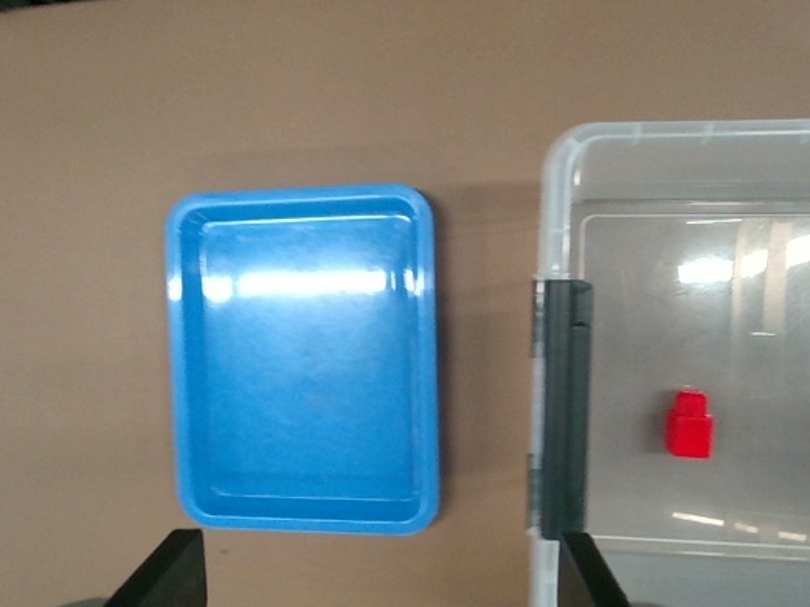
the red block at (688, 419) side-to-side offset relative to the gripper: 24.5 cm right
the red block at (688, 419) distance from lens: 52.5 cm
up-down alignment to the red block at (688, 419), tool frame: 3.9 cm down
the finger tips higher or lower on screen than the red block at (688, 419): lower
